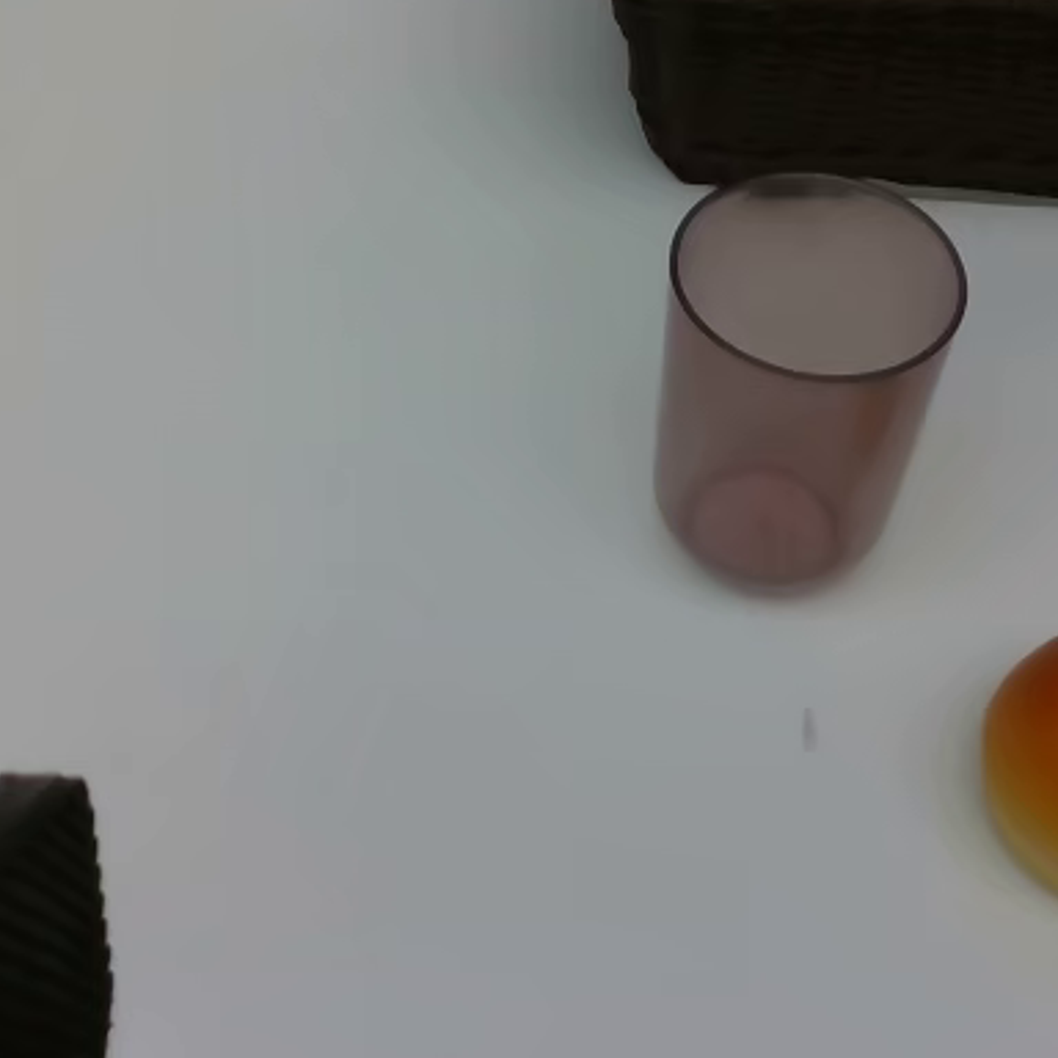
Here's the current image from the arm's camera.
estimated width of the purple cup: 65 mm
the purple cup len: 112 mm
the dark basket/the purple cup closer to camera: the purple cup
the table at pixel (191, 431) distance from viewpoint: 487 mm
